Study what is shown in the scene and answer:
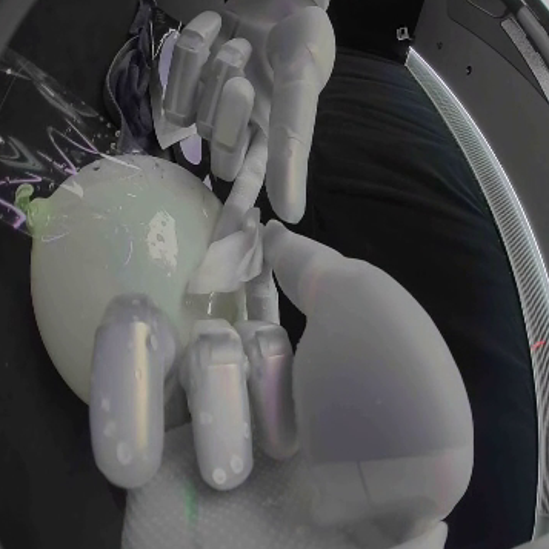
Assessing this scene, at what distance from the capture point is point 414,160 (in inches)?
39.08

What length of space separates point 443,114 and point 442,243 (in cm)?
132.2

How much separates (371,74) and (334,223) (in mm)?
1518

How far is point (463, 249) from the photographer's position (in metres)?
0.810

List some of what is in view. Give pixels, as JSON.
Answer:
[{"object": "balloon", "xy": [109, 262]}, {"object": "mask", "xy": [229, 262]}]

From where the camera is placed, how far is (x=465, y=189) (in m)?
0.967

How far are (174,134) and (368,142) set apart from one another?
42.54 inches

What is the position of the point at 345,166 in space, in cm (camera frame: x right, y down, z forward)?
(33.0, -42.4, 92.1)

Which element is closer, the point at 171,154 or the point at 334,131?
the point at 171,154

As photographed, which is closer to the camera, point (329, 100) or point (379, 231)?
point (379, 231)

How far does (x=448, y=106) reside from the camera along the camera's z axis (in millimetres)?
1208

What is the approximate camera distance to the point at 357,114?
1.107 meters

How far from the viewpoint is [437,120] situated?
124.9 centimetres

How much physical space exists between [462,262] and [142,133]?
4.129ft

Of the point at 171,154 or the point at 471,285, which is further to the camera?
the point at 471,285

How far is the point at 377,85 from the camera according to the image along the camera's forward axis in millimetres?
1326

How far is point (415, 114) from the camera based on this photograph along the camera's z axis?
1.221 m

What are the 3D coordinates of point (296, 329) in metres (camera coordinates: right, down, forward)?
(0.069, 0.143, 0.653)
